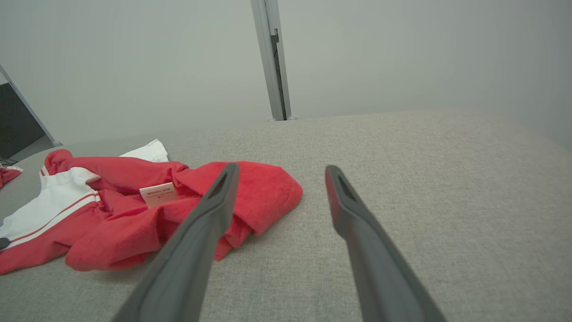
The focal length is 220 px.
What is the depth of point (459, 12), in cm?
50.6
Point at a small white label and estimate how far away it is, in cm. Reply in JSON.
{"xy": [159, 193], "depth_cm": 18.2}
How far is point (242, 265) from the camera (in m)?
0.179
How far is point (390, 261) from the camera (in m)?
0.061
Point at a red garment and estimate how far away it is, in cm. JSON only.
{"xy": [108, 235], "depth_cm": 15.5}
